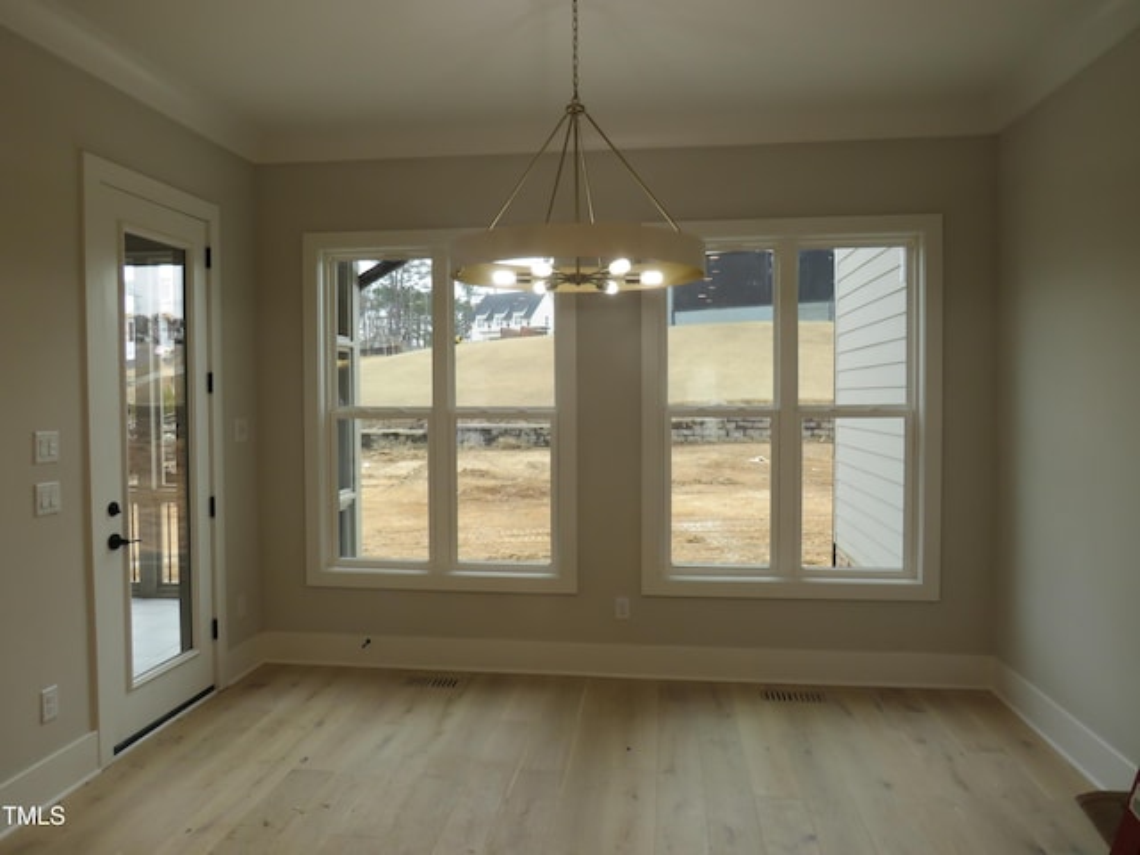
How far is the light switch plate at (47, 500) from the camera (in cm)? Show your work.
Edges: (47, 481), (47, 515)
Actual size ≈ 12.4 cm
Size in pixels = 515 - 481 = 34 px
Focal length ≈ 690 px
Depth = focal length × actual size / size in pixels = 690 × 12.4 / 34 = 251.6 cm
